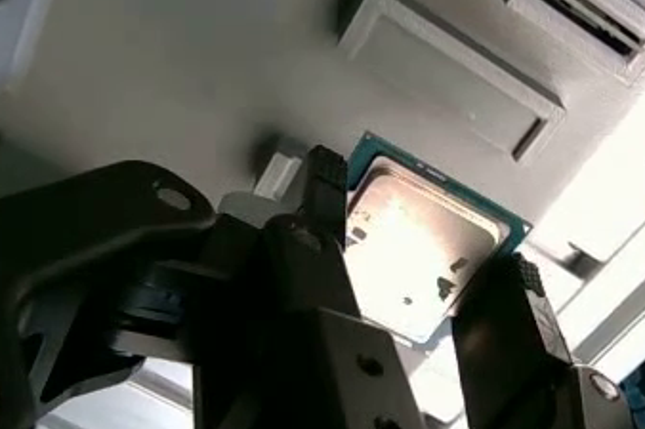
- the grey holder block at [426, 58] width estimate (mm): 17
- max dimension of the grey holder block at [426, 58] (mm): 58
